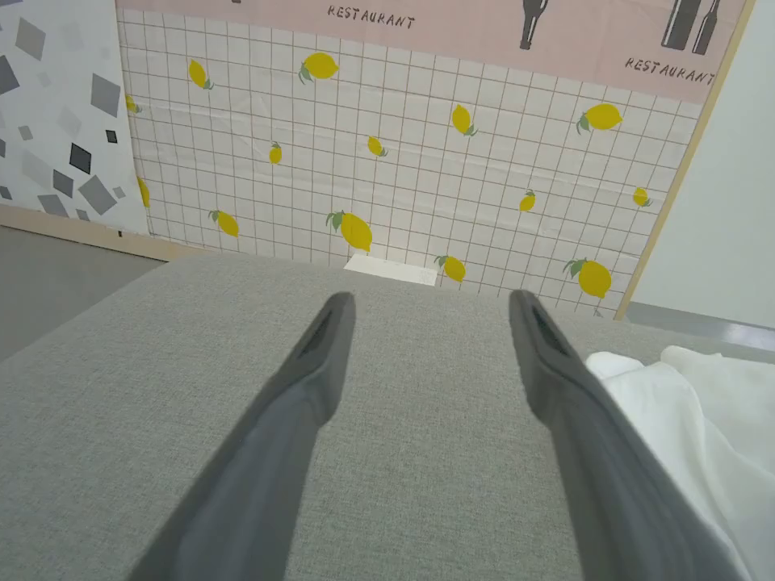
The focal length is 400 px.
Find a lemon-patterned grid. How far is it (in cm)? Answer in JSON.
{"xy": [437, 194], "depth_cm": 93.4}
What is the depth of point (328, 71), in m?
0.85
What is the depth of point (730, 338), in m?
1.19
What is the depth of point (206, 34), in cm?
84.9
